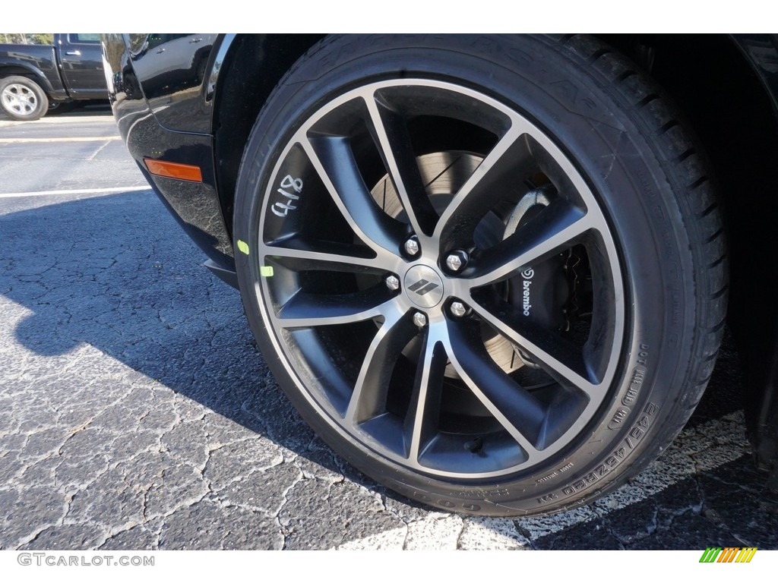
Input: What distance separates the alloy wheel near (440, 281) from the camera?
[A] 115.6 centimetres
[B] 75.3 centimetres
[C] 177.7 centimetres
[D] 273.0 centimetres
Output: [A] 115.6 centimetres
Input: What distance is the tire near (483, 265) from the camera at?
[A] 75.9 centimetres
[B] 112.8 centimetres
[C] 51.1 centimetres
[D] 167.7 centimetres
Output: [B] 112.8 centimetres
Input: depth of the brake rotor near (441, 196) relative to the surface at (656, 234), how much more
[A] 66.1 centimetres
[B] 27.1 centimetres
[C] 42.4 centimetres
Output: [B] 27.1 centimetres
